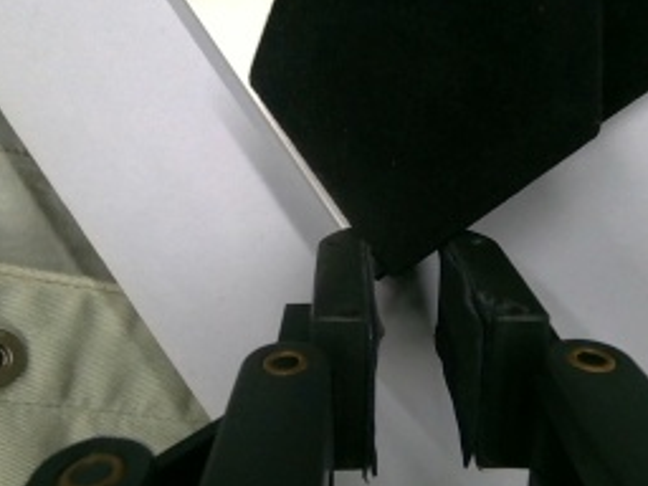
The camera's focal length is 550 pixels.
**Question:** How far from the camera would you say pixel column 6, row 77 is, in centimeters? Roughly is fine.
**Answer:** 13 cm

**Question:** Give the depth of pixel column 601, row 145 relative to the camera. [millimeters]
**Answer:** 116 mm

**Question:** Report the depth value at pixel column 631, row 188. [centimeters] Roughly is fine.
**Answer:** 11 cm

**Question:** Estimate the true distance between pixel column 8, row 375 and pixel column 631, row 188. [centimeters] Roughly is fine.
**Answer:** 16 cm

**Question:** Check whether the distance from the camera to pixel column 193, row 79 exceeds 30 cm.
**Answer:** no

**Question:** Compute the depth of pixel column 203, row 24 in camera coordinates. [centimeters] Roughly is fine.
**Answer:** 13 cm

